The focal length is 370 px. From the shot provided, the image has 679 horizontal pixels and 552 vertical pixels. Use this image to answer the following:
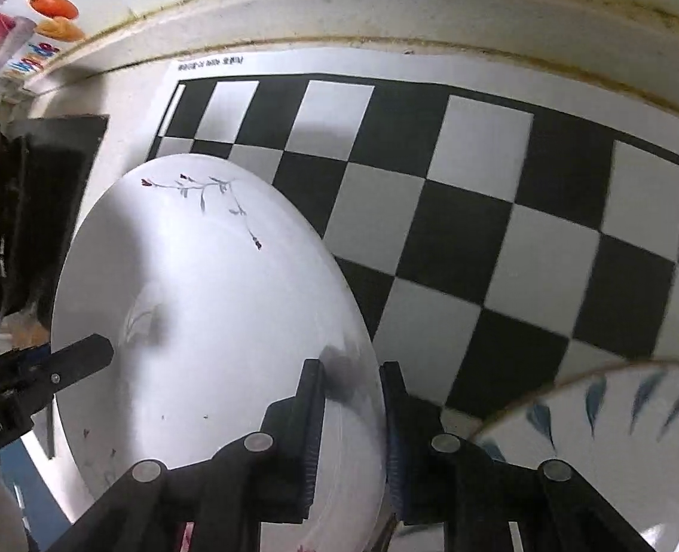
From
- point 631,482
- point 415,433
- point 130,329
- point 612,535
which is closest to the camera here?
point 612,535

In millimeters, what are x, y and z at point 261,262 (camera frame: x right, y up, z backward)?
(-32, 6, -147)

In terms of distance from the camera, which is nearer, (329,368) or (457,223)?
(329,368)

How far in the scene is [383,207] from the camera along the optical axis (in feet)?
0.53

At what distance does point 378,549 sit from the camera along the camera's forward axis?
14.3cm

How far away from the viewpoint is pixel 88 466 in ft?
0.54

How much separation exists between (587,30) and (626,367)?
0.487 ft

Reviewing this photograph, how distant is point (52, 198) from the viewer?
312 millimetres

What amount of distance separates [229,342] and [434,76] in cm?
15.8

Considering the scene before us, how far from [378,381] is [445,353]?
0.176 ft

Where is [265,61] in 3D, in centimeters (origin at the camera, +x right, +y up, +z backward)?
(-4.6, 13.3, -19.9)

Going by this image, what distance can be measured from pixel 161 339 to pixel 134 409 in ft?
0.18

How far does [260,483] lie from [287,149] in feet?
0.53

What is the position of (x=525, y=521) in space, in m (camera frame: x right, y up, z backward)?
(0.041, -0.054, -0.061)

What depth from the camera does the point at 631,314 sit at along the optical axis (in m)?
0.11

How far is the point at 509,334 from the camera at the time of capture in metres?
0.13

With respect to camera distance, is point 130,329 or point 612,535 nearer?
point 612,535

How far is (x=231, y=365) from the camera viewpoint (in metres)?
0.16

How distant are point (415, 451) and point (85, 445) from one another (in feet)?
0.69

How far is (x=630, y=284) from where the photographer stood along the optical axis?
0.11 meters

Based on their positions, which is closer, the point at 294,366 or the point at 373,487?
the point at 373,487

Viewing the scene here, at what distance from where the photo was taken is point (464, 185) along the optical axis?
147mm

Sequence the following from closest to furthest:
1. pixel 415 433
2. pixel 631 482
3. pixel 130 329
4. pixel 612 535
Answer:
pixel 612 535, pixel 415 433, pixel 631 482, pixel 130 329
